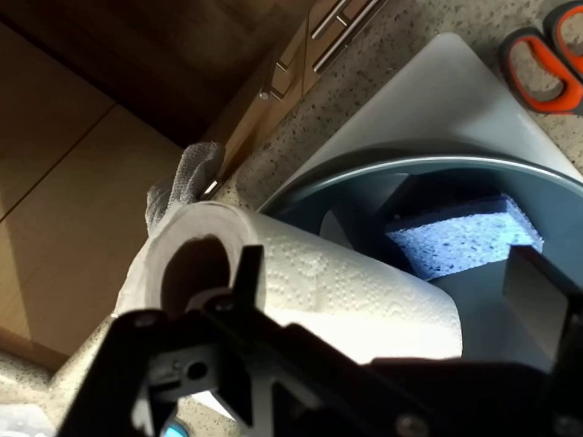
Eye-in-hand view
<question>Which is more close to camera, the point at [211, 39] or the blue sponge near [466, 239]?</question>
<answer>In the comparison between the point at [211, 39] and the blue sponge near [466, 239], the closer to the camera is the blue sponge near [466, 239].</answer>
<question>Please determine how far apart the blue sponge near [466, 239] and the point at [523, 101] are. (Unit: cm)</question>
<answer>The straight-line distance between the blue sponge near [466, 239] and the point at [523, 101] is 11.2 cm.</answer>
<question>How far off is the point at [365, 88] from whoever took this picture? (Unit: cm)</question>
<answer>The range from the camera to the point at [365, 88] is 33.7 cm.</answer>
